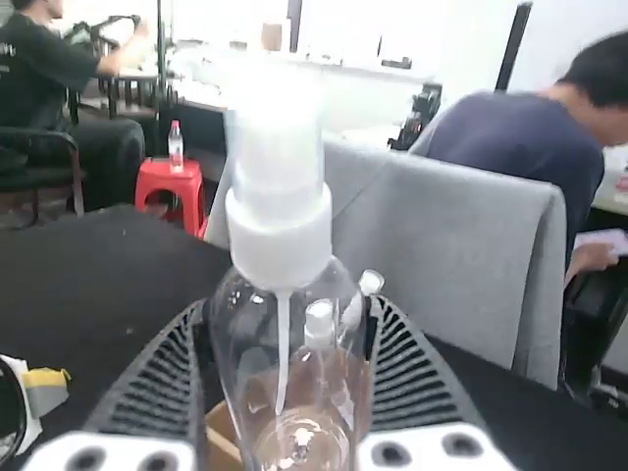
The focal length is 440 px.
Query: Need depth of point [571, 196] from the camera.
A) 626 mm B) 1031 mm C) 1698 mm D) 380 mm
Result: A
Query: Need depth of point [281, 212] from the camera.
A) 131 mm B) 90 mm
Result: B
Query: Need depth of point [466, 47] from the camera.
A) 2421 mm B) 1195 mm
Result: A
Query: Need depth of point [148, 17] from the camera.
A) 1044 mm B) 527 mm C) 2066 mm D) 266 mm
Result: C
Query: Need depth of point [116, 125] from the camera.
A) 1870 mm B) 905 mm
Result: A
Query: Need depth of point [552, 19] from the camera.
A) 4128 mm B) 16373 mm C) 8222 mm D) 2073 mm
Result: D
